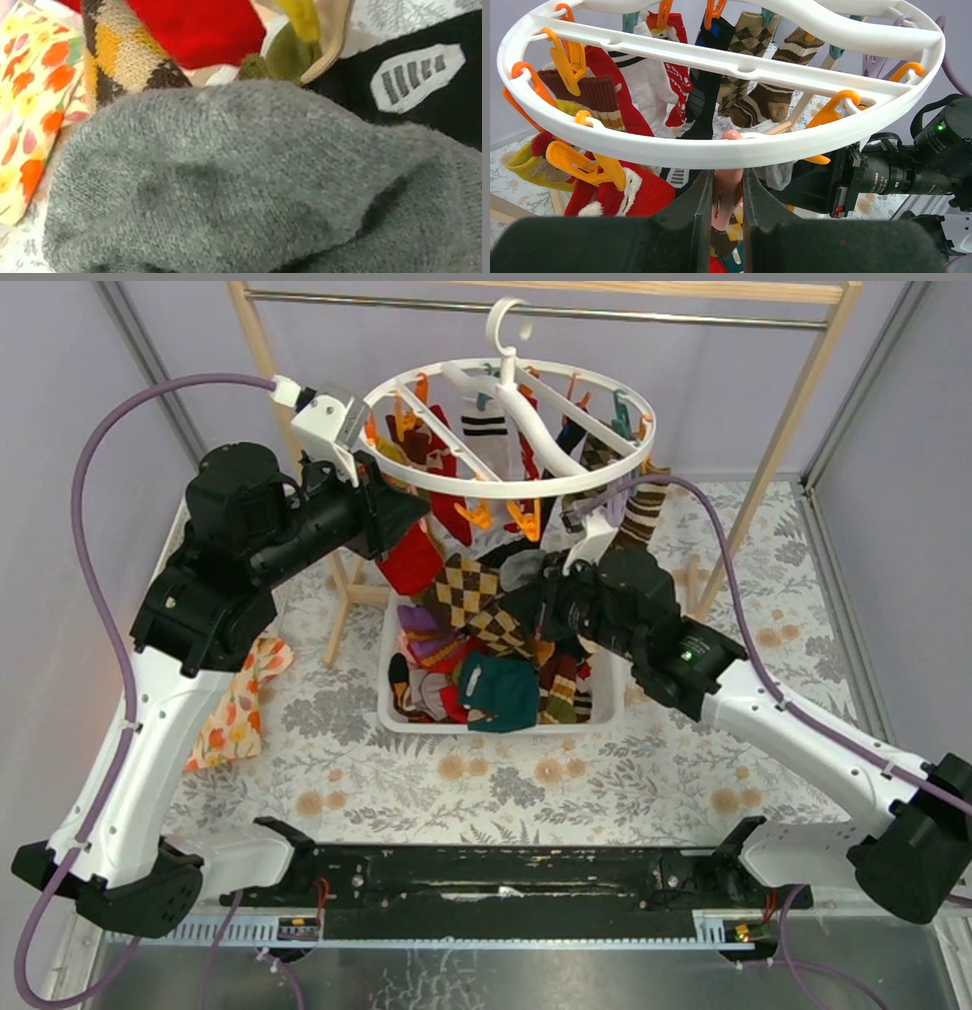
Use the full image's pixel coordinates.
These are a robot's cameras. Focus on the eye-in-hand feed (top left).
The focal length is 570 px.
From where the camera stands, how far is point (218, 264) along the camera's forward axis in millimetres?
93

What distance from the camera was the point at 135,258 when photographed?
9.6 centimetres

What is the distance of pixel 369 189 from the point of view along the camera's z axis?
0.098 metres

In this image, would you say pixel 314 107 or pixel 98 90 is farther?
pixel 98 90

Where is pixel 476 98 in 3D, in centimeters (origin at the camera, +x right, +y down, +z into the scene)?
(11.2, -1.8, 27.9)

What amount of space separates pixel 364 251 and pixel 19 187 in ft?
1.710

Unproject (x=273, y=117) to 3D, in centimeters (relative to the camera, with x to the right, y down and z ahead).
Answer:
(0.5, -0.3, 9.0)

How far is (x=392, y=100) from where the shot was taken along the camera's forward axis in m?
0.310

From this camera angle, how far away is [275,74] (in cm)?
36.9

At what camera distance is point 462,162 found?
11.5 centimetres

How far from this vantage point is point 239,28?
27.3 cm

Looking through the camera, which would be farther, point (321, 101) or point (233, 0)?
point (233, 0)

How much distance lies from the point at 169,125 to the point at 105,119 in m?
0.012

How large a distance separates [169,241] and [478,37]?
250 mm

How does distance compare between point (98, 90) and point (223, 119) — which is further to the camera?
point (98, 90)

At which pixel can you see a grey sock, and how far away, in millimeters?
(278, 215), 93 millimeters

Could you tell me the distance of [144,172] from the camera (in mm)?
95

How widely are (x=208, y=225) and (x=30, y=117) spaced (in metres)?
0.533
